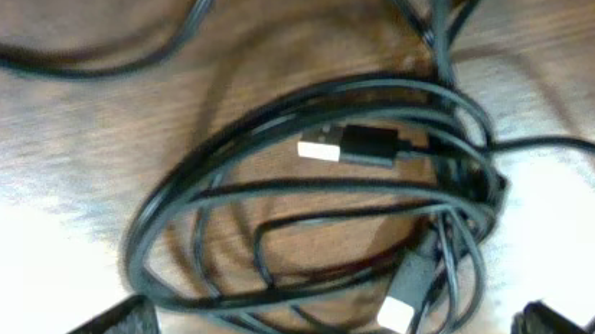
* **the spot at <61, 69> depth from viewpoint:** 12.6 centimeters
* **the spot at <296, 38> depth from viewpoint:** 12.6 centimeters
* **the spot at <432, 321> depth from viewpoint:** 20.3 centimeters
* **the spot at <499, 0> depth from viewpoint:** 12.4 centimeters
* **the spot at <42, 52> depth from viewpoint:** 12.3 centimeters
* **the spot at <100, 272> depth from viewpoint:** 16.7 centimeters
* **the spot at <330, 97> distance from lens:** 13.5 centimeters
